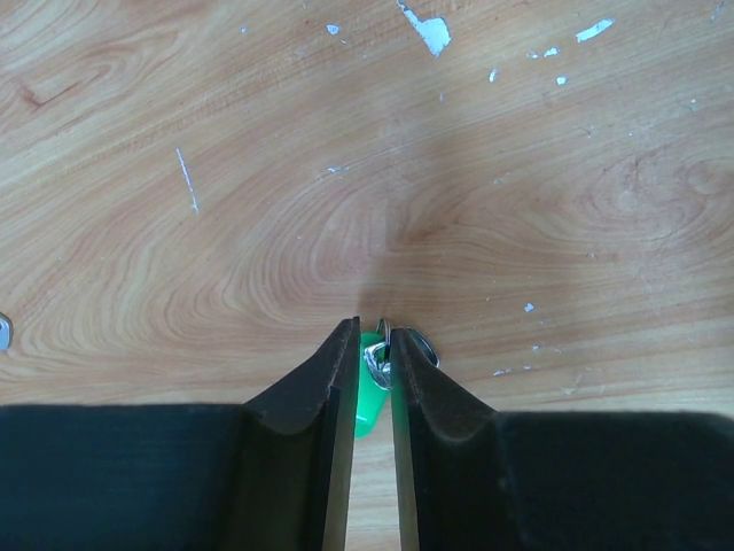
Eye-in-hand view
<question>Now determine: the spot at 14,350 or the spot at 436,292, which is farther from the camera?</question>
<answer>The spot at 14,350</answer>
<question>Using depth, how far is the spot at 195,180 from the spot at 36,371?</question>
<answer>137 millimetres</answer>
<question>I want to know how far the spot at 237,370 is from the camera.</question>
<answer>180 millimetres</answer>
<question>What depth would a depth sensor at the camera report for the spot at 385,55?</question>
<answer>128 millimetres</answer>
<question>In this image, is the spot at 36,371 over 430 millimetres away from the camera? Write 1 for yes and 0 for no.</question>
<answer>0</answer>
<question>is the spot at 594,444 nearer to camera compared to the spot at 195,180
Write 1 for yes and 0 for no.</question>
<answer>1</answer>
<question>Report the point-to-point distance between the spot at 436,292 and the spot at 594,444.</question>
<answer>116 millimetres</answer>
